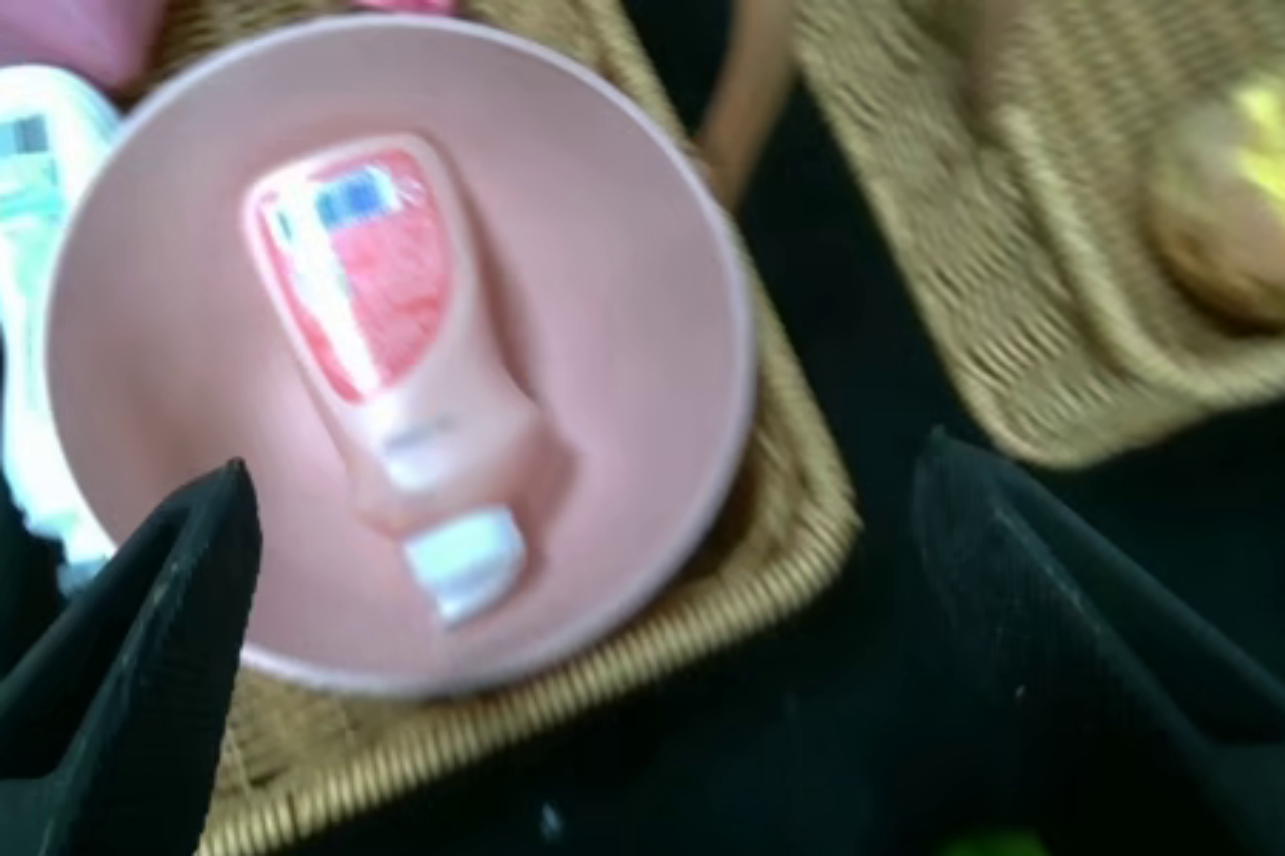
Would the pink squeeze bottle @ (352, 215) sit on the right once the photo is rotated through 180 degrees? yes
To centre the pink squeeze bottle @ (352, 215) in the next shot, should the wrist yaw right or left? left
